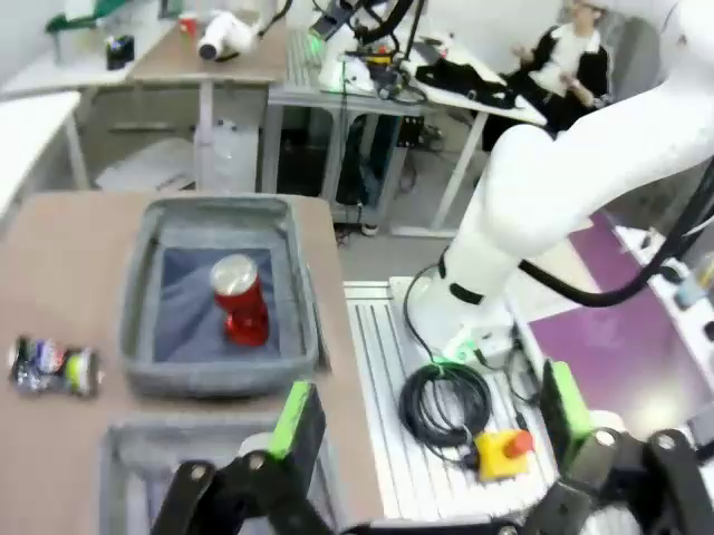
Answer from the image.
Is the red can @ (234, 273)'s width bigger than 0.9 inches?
yes
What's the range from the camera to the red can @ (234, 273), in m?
Approximately 0.413 meters.
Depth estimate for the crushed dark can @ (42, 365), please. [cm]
Depth: 36.4 centimeters.
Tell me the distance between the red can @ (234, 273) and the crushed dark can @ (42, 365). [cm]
approx 26.8 centimeters
